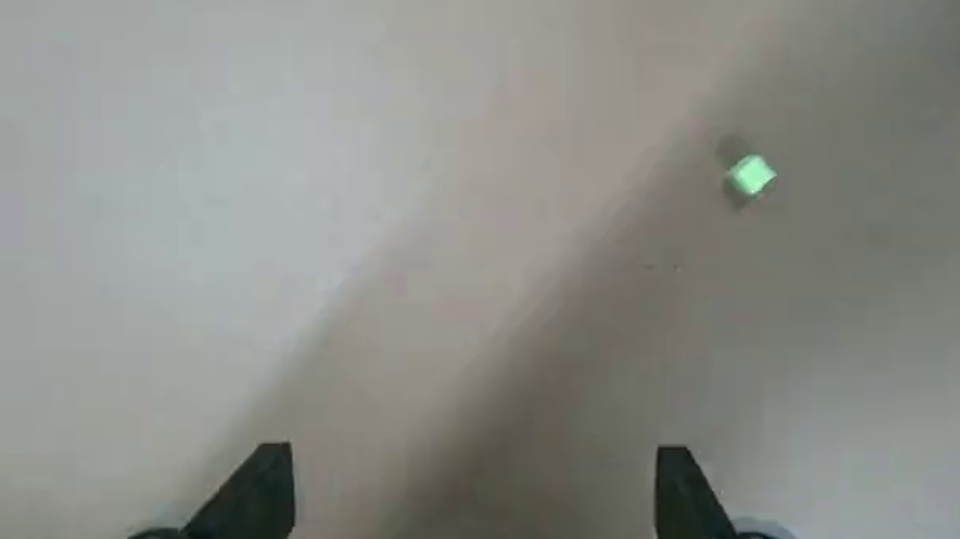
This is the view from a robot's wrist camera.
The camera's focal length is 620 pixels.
finger-to-small green cube gap - 370 millimetres
